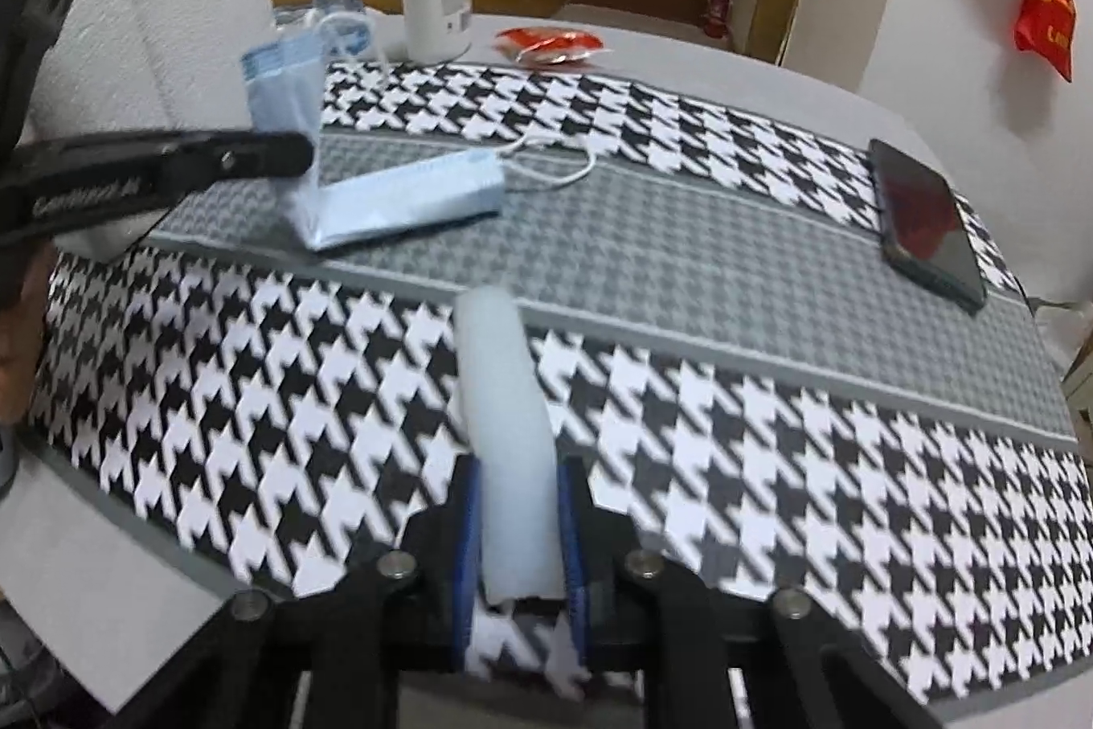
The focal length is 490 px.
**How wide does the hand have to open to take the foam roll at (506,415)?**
Approximately 21 millimetres

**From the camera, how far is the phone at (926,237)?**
Approximately 211 millimetres

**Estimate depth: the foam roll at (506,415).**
Approximately 130 millimetres

